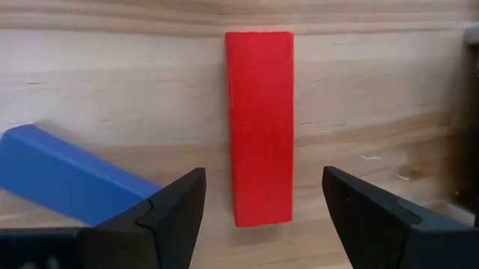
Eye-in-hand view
Does a 10 mm opening suffice to grasp the red block across its width? No
How long is the red block, measured along its longest visible side? 90 mm
Estimate the distance from the camera to the red block. 103 mm
